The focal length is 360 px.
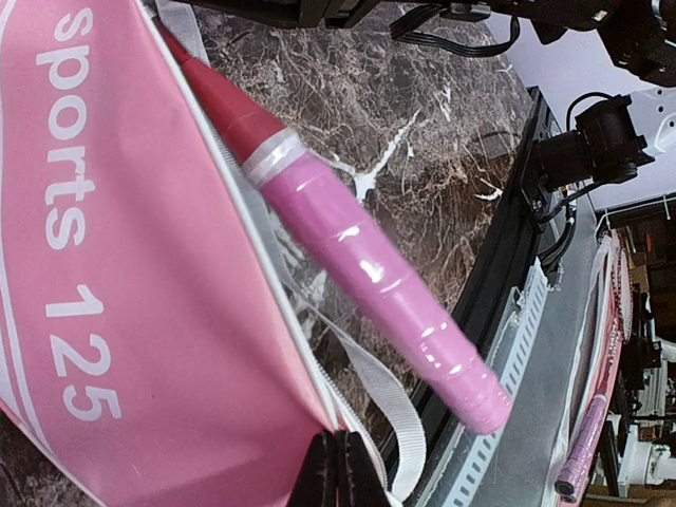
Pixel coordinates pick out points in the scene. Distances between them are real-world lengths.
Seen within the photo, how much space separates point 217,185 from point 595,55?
0.622m

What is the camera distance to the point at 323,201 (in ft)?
0.384

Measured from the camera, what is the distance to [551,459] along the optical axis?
0.326 m

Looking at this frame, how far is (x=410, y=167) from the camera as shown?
9.59 inches

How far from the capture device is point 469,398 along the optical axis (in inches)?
5.63

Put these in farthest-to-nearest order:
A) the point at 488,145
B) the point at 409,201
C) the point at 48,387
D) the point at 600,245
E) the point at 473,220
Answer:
the point at 600,245
the point at 488,145
the point at 473,220
the point at 409,201
the point at 48,387

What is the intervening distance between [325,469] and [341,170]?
166mm

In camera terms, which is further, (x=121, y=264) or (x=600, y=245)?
(x=600, y=245)

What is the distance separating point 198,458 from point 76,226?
85mm

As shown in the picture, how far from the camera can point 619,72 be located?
15.73 inches

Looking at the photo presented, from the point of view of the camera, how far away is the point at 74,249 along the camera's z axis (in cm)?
9.6

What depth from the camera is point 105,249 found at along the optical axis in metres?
0.099

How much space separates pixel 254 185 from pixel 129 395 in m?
0.080

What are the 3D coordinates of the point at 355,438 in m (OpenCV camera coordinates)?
(0.007, 0.045, 0.082)

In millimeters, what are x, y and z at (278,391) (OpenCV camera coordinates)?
(-14, 37, 92)

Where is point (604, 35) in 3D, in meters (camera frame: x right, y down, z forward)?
(0.130, -0.104, 0.114)

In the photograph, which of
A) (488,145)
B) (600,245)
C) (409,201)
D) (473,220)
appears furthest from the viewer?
(600,245)

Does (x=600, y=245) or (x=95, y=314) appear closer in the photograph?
(x=95, y=314)

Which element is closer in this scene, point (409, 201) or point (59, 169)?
point (59, 169)

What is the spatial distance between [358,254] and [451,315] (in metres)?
0.151

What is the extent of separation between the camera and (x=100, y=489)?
9.5 cm

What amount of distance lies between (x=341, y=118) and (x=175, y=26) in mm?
112

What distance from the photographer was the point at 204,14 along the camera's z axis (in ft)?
0.548
